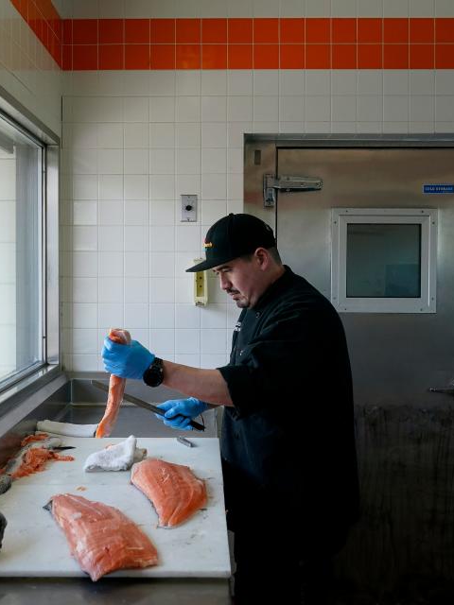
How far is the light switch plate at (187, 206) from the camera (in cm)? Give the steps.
Endpoints: (189, 194), (189, 222)
Real span: about 15.3 cm
Span in pixels = 222 - 194 = 28 px
Focal length: about 570 px
Distance = focal length * real span / span in pixels = 570 * 15.3 / 28 = 311.5 cm
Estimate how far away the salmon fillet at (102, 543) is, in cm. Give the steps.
Endpoints: (46, 504), (158, 563)
Real span: about 30.5 cm
Span in pixels = sqrt((158 - 46)^2 + (563 - 504)^2) = 127 px
Distance = focal length * real span / span in pixels = 570 * 30.5 / 127 = 136.9 cm
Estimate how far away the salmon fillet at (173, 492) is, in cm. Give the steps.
Endpoints: (147, 457), (188, 519)
Real span: about 22.4 cm
Span in pixels = sqrt((188 - 147)^2 + (519 - 457)^2) = 74 px
Distance = focal length * real span / span in pixels = 570 * 22.4 / 74 = 172.5 cm
